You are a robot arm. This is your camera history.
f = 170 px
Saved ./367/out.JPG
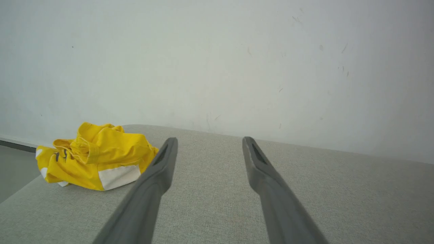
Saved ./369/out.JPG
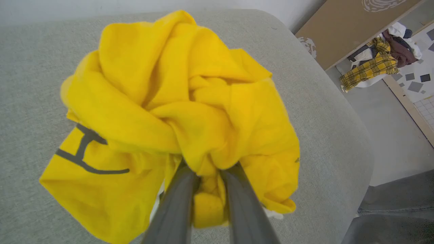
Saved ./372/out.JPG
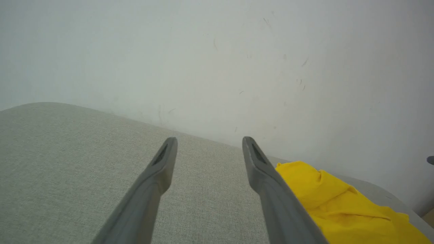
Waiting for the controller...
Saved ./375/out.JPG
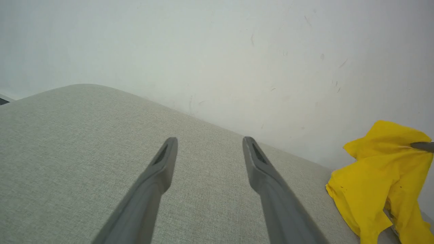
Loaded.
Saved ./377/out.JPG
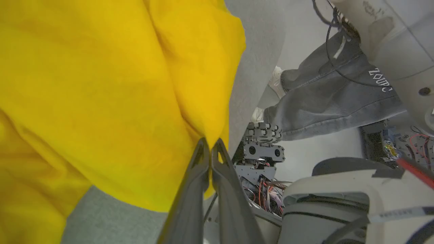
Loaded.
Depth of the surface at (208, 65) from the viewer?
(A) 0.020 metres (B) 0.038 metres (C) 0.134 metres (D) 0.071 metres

(C) 0.134 metres

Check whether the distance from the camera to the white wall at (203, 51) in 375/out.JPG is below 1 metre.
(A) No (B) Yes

(B) Yes

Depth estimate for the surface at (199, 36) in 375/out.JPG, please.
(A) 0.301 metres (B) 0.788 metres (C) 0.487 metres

(C) 0.487 metres

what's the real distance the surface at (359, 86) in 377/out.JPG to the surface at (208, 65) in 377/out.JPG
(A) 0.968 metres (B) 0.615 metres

(B) 0.615 metres

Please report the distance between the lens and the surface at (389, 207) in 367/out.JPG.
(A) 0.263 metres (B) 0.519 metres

(A) 0.263 metres

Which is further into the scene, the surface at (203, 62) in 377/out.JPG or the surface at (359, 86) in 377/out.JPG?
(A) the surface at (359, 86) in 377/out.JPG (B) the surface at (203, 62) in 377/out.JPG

(A) the surface at (359, 86) in 377/out.JPG

